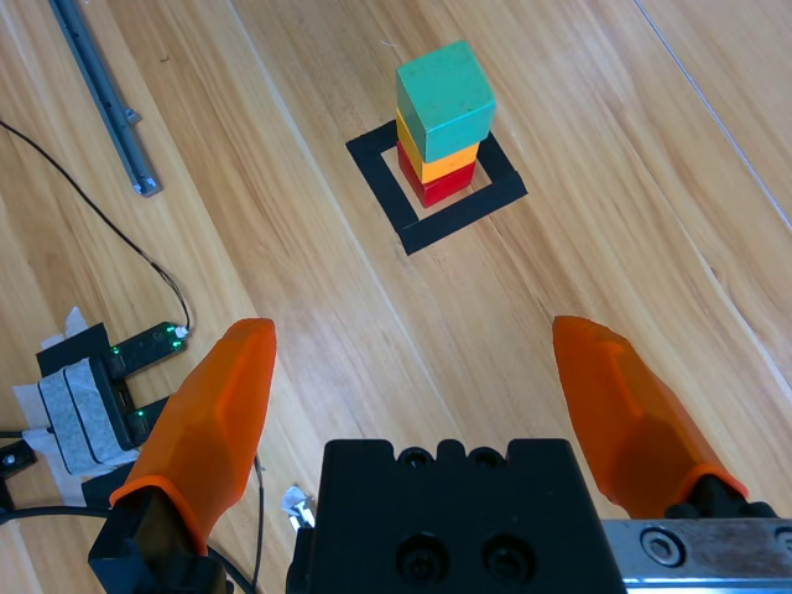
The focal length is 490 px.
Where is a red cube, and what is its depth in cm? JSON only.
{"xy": [458, 180], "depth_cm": 34.5}
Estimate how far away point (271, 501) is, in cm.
34.3
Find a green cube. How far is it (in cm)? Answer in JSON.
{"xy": [443, 92], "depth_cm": 25.0}
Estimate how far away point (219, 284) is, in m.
0.36
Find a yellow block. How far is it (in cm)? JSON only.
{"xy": [427, 172], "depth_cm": 31.0}
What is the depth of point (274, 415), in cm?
35.1
